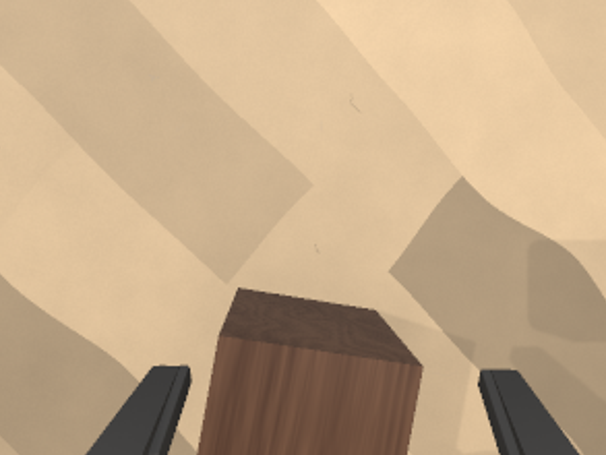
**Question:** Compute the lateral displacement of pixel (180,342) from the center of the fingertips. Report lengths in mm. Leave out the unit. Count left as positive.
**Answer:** 52

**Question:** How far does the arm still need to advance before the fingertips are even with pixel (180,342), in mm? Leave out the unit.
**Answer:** 36

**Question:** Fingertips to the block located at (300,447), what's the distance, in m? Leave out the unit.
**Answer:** 0.019

